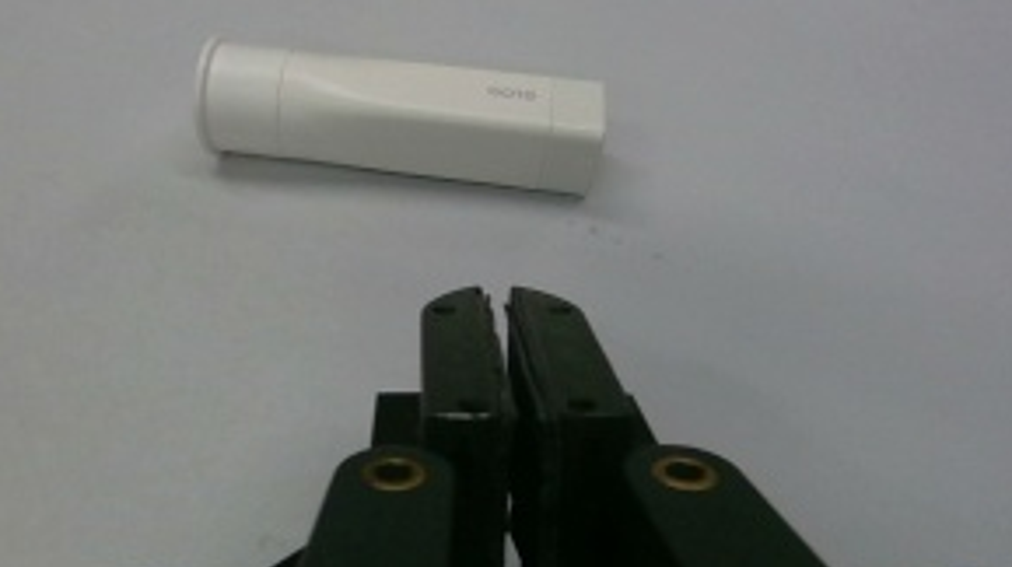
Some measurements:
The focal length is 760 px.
Would the tube @ (400, 117) make it through a 0.01 meters-wide passage? Write 1 for yes and 0 for no.
0
Find the depth of the tube @ (400, 117). Answer in m.
Looks like 0.165 meters.
How long is the tube @ (400, 117) (m)?
I'd put the tube @ (400, 117) at 0.089 meters.
